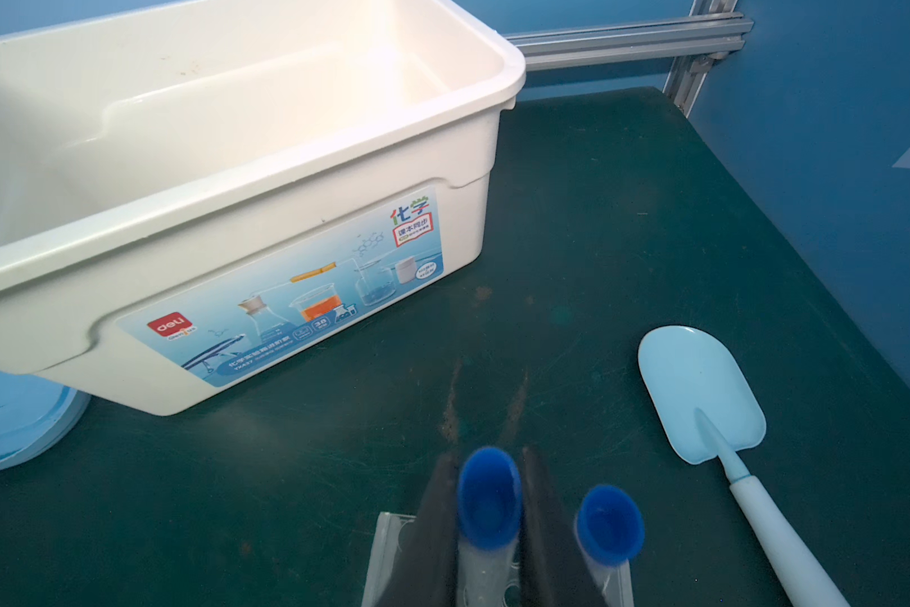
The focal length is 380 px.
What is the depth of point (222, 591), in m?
0.215
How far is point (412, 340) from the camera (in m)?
0.307
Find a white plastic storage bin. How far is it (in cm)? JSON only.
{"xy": [164, 205], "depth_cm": 15.7}
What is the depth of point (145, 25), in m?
0.281
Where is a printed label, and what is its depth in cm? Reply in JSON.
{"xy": [254, 315], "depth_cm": 23.7}
